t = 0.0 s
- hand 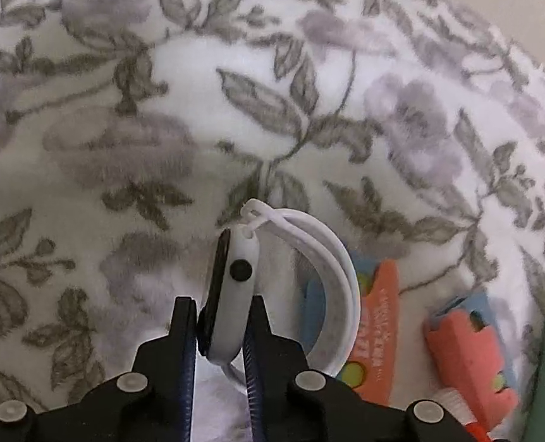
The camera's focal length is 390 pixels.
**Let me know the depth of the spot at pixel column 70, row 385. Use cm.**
About 13.4 cm.

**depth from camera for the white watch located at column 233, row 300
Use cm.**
The camera is 9.7 cm from the white watch located at column 233, row 300.

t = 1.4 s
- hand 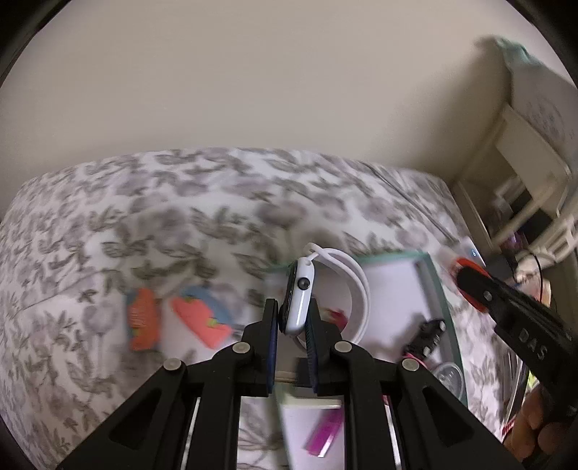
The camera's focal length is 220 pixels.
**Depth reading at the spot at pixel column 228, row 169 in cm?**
Roughly 34.2 cm.

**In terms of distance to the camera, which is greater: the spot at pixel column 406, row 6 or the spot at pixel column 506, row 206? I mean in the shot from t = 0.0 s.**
The spot at pixel column 406, row 6 is the more distant one.

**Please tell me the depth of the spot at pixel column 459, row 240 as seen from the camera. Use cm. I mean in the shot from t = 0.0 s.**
It's about 20.2 cm away.

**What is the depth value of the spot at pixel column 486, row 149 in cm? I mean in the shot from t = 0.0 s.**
The camera is 22.8 cm from the spot at pixel column 486, row 149.

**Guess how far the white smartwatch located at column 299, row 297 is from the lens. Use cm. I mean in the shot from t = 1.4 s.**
It's about 9.7 cm away.

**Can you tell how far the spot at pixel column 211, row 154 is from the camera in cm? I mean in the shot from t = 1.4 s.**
The camera is 35.9 cm from the spot at pixel column 211, row 154.

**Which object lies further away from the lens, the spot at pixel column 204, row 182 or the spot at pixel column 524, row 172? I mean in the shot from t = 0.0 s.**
The spot at pixel column 524, row 172.

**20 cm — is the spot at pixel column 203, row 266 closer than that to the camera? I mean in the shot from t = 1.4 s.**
nope

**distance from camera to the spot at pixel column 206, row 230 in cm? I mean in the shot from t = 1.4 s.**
Around 27.7 cm.

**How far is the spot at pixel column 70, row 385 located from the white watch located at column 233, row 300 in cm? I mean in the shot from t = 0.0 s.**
roughly 9.3 cm

